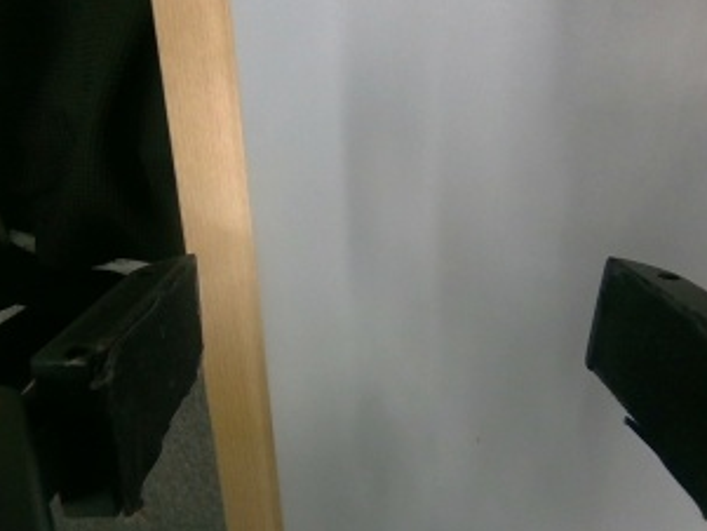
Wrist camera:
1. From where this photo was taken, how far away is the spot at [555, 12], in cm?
15.4 cm
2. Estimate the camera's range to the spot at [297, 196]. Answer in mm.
176 mm
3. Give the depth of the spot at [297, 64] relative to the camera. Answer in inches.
6.5 in
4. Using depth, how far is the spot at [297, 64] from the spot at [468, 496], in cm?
17.1 cm
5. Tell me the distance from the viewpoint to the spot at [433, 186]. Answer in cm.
17.1 cm
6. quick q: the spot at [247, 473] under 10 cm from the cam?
no
